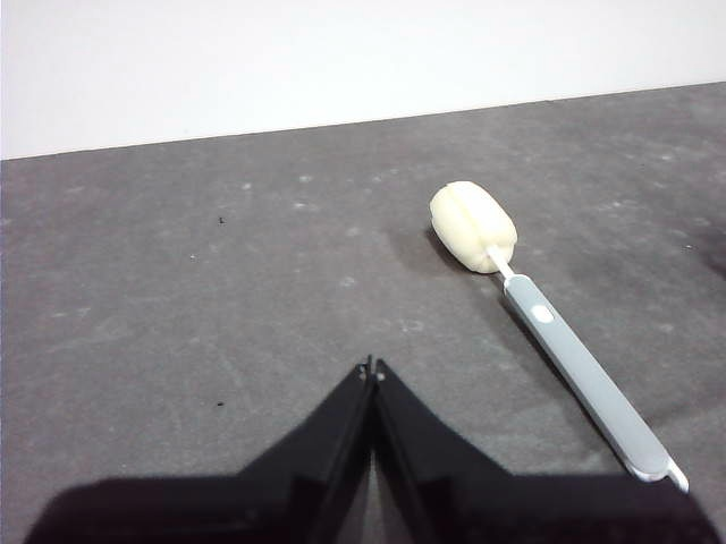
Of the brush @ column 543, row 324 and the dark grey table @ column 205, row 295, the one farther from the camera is the dark grey table.
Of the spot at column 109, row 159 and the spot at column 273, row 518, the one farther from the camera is the spot at column 109, row 159.
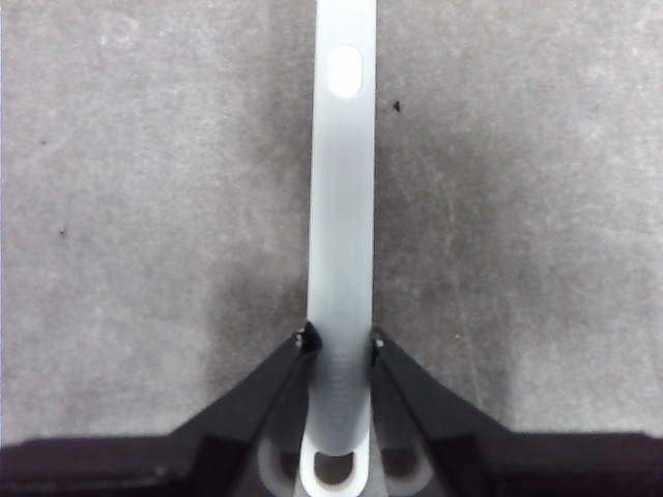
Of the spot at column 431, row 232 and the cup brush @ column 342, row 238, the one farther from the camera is the spot at column 431, row 232.
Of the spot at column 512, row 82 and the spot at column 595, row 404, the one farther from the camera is the spot at column 512, row 82.
